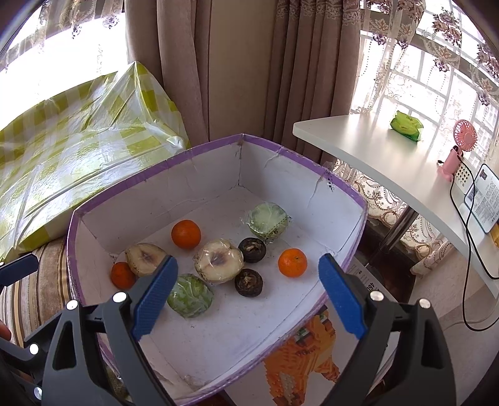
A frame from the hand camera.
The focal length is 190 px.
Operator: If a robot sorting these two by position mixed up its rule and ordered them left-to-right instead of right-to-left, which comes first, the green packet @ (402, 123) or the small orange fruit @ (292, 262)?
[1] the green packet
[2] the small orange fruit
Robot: [2]
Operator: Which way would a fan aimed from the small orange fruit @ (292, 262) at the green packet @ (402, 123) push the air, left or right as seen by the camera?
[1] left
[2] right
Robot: [2]
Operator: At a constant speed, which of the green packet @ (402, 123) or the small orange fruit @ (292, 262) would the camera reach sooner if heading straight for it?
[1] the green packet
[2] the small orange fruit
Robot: [2]
